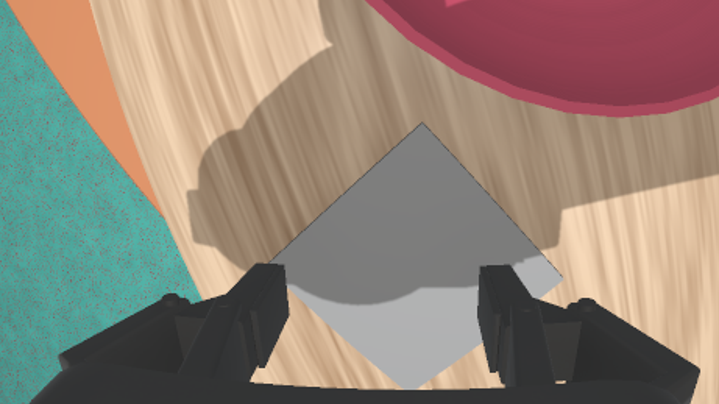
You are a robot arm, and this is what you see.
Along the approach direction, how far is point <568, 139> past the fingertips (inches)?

Close to 1.5 inches.

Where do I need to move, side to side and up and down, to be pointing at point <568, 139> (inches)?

Translate 2.5 inches right and 1.6 inches up.

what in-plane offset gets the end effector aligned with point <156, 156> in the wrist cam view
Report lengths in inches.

3.5 inches left and 1.3 inches up to line up with point <156, 156>.

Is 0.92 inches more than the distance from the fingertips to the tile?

Nope

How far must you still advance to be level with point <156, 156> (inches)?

1.5 inches along the approach axis.

